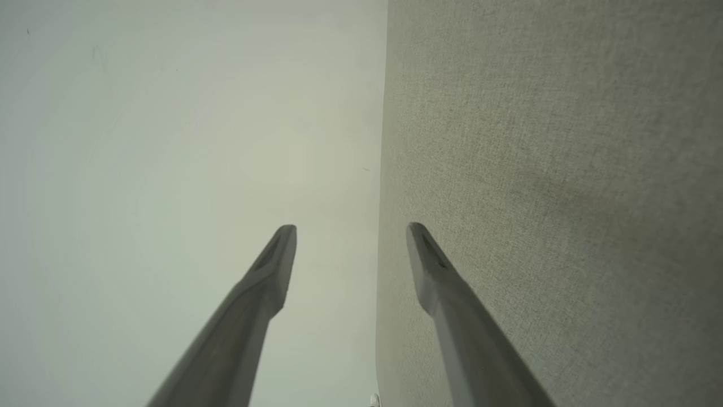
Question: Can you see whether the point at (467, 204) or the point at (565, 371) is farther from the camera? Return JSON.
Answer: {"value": "point at (467, 204)"}

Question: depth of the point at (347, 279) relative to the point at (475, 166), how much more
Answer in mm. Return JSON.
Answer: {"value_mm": 599}

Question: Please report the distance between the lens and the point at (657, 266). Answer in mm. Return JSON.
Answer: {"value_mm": 101}

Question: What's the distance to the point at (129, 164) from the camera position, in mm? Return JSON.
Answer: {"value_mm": 588}

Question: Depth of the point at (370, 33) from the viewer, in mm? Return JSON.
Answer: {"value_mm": 549}

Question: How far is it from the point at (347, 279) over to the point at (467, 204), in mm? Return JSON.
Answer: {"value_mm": 623}

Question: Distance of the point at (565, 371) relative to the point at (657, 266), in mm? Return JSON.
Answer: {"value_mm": 72}

